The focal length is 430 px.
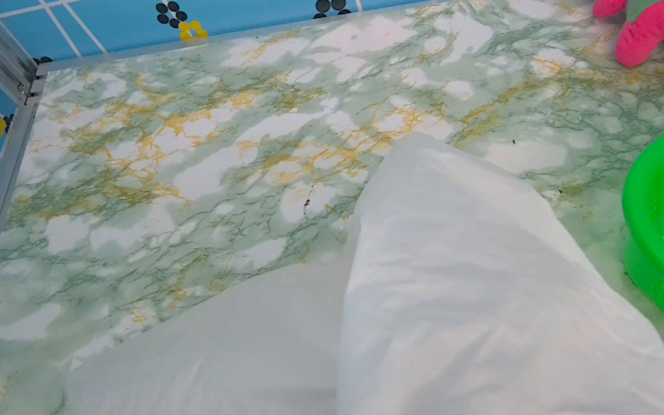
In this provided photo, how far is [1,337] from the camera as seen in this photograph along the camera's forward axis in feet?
1.366

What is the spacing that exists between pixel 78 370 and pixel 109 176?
0.189 meters

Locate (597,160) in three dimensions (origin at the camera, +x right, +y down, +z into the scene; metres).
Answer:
(0.267, -0.044, 0.418)

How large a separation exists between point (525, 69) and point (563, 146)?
105 millimetres

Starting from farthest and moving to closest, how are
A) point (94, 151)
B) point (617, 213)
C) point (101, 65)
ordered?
point (101, 65) → point (94, 151) → point (617, 213)

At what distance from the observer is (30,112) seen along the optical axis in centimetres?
57.0

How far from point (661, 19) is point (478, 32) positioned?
0.613ft

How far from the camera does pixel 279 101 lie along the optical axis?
0.504 meters

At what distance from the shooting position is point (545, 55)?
1.596 ft

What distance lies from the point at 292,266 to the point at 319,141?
5.43 inches

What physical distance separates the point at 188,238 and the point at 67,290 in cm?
11.7

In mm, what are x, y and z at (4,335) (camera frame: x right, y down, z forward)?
(-292, 106, 417)

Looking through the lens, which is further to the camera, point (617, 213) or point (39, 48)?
point (39, 48)

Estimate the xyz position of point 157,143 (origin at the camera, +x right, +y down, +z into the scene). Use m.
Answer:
(-0.193, -0.070, 0.499)

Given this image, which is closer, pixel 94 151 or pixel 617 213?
pixel 617 213

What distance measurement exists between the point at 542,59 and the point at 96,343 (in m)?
0.532

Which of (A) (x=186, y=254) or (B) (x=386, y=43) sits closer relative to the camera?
(A) (x=186, y=254)

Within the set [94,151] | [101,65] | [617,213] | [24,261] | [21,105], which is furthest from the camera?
[21,105]

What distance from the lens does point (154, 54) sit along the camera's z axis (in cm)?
56.7

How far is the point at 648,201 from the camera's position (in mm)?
322

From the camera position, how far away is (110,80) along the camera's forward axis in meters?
0.554

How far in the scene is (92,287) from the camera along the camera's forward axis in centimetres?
42.7

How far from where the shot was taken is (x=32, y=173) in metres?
0.500
